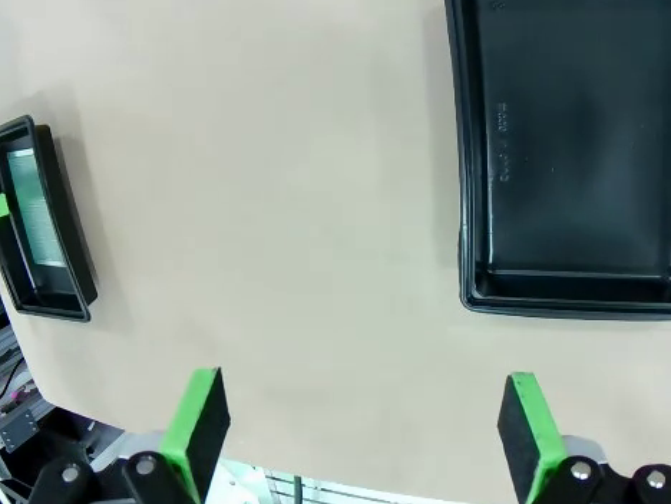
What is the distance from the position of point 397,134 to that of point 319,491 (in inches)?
21.22

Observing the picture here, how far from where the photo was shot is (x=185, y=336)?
0.434 m

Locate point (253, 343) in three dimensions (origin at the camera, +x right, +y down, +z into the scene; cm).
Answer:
(-6.6, 7.3, 40.3)

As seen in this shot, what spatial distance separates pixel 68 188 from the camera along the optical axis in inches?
17.02

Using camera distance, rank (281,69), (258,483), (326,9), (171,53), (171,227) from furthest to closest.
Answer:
(258,483) → (171,227) → (171,53) → (281,69) → (326,9)

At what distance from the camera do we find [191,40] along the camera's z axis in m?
0.327

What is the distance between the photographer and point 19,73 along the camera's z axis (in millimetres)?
412

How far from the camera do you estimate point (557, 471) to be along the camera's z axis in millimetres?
88

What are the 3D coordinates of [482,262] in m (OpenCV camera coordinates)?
(0.084, 0.006, 0.284)

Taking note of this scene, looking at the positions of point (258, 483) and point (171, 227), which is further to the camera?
point (258, 483)

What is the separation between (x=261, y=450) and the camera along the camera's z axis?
1.480ft

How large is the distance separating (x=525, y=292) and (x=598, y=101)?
0.114 metres

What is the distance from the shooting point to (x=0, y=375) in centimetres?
158.5

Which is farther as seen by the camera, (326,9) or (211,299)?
(211,299)

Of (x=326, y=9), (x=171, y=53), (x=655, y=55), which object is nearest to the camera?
(x=655, y=55)

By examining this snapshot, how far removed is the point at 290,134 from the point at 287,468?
0.998ft

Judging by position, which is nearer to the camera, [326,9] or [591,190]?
[591,190]

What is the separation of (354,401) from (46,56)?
400 millimetres

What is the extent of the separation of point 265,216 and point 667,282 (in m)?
0.263

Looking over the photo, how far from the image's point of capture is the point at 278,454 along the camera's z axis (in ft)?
1.454

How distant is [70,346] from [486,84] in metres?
0.508

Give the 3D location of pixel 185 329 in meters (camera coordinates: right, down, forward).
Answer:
(-0.130, 0.067, 0.429)

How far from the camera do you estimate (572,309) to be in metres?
0.256
